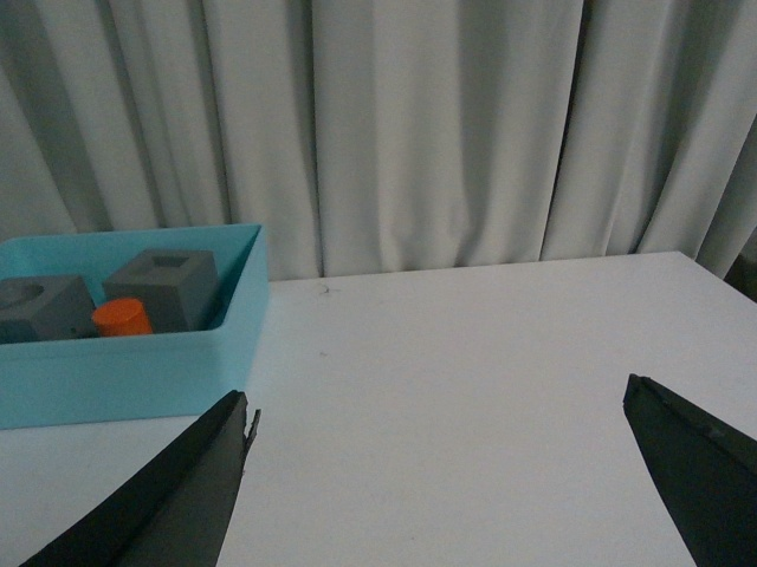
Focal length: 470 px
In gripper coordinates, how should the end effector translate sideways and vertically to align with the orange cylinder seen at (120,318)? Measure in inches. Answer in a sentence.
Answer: The gripper should go 10.4 in to the left and 7.3 in down.
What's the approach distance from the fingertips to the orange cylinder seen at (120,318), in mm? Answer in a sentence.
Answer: The gripper's remaining advance to be level with the orange cylinder seen at (120,318) is 308 mm.
